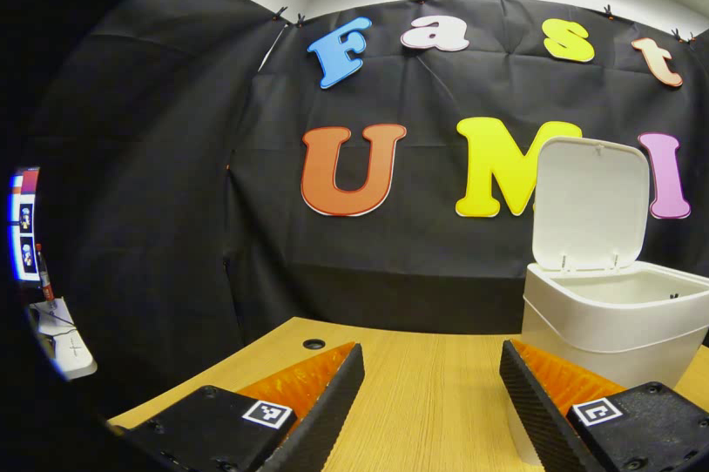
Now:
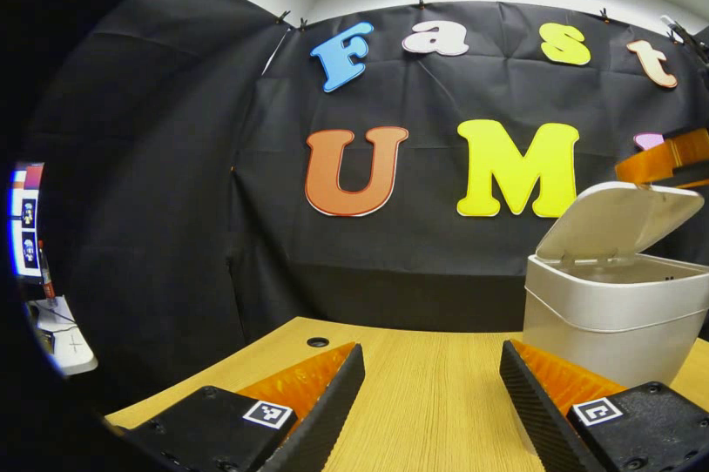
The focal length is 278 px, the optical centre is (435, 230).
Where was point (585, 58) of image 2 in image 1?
[589, 55]
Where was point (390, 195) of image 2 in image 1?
[387, 194]
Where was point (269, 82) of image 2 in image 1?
[265, 78]
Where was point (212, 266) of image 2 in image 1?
[209, 267]
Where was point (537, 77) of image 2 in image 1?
[540, 74]
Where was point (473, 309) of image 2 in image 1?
[471, 311]
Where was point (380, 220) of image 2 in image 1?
[376, 220]
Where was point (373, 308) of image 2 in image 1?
[370, 309]
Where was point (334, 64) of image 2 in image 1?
[331, 60]
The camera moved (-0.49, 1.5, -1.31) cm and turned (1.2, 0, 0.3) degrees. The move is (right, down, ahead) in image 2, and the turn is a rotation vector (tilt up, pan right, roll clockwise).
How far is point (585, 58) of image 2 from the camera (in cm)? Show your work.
In image 1: (589, 55)
Lens distortion: too large to triangulate
Depth by eye ≈ 64.8 cm
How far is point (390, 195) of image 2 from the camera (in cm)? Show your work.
In image 1: (387, 194)
Lens distortion: small
Without the rotation = (387, 194) rotated by (-1.2, 0, -0.3) degrees = (387, 200)
Parallax in y = 200 − 195 = 5 px, too small to triangulate
Depth by eye ≈ 69.0 cm
